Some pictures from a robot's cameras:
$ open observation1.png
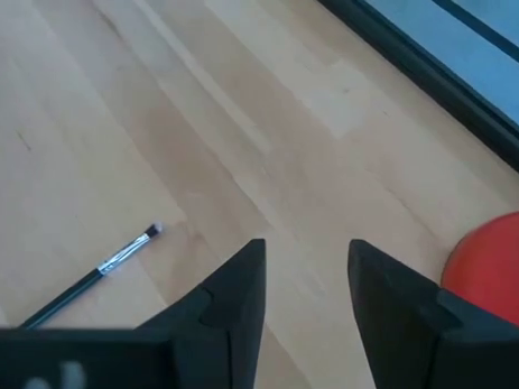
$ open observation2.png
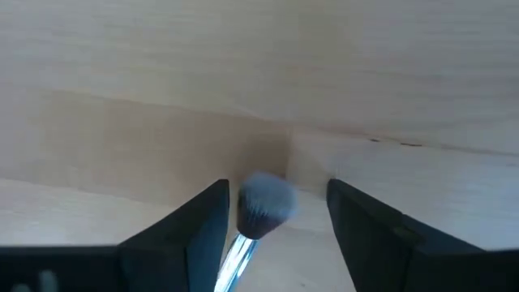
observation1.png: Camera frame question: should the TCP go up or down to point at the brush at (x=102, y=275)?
Down.
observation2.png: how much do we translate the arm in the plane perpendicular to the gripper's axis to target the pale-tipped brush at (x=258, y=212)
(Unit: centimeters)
1.1 cm to the left / 0.7 cm down.
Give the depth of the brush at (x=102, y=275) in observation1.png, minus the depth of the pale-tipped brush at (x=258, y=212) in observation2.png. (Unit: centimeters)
15.7 cm.
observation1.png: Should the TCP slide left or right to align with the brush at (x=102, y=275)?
Left.
